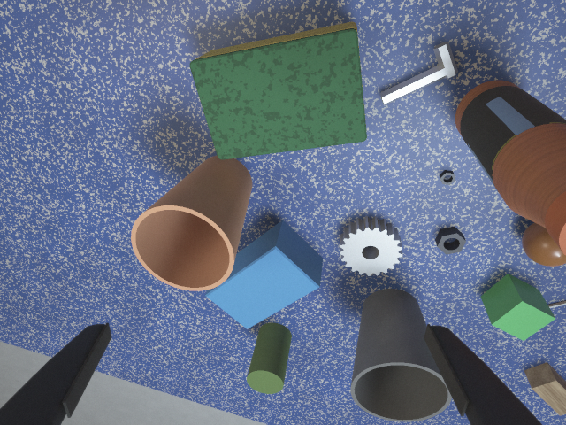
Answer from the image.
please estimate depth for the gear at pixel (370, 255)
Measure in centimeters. I'd say 32.4 centimetres.
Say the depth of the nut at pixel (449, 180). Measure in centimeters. The camera is 28.7 centimetres from the nut at pixel (449, 180).
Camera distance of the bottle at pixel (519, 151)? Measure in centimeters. The depth is 17.4 centimetres.
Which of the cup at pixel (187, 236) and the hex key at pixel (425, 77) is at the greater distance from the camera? It would be the cup.
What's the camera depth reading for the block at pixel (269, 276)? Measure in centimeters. The camera is 31.6 centimetres from the block at pixel (269, 276).
